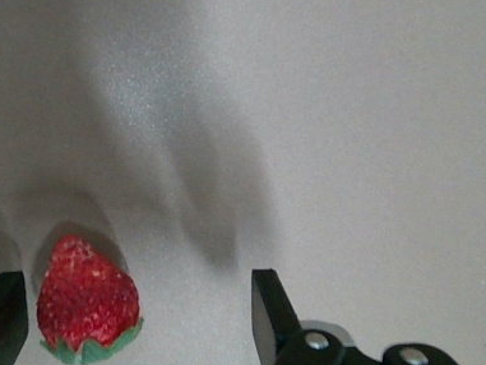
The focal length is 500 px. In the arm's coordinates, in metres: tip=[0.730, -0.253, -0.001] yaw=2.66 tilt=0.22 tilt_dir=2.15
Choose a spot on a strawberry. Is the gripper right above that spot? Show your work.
Strawberry: pixel (88, 310)
Going straight down, the gripper lands at: (140, 306)
Error right in the image: about -0.017 m
Error up in the image: about 0.013 m
Image right, in the arm's axes = (cos(yaw), sin(yaw)) = (cos(2.66), sin(2.66)) = (-0.886, 0.463)
Image up, in the arm's axes = (-sin(yaw), cos(yaw)) = (-0.463, -0.886)
Move = error right * image right + error up * image up = -0.017 * (-0.886, 0.463) + 0.013 * (-0.463, -0.886) = (0.009, -0.019) m
Goal = tip + move = (0.730, -0.253) + (0.009, -0.019) = (0.739, -0.272) m
Distance to move = sqrt(0.009^2 + (-0.019)^2) = 0.021 m
Lined up (within 0.02 m)? 0.021 >= 0.02, so no
